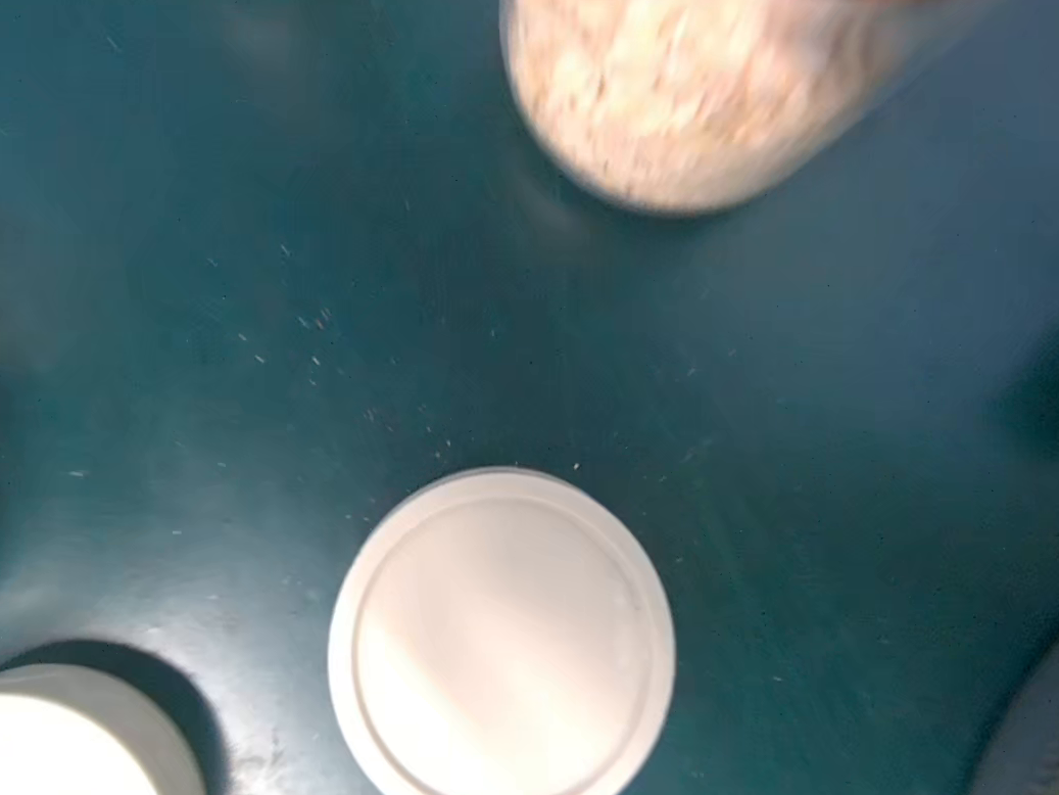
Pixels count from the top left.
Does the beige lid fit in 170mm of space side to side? Yep
